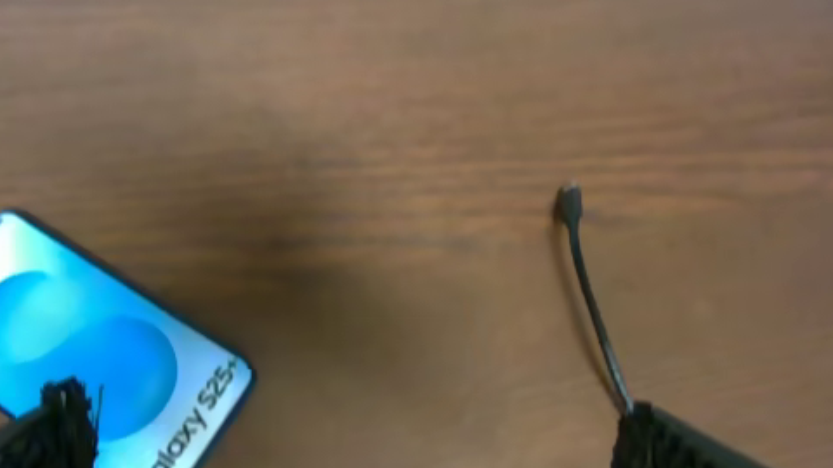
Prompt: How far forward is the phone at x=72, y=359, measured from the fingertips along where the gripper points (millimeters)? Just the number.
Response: 135

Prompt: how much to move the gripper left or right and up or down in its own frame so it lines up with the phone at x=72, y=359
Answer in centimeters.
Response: 12.8 to the left / 9.0 down

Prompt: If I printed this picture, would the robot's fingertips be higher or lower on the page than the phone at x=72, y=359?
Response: lower

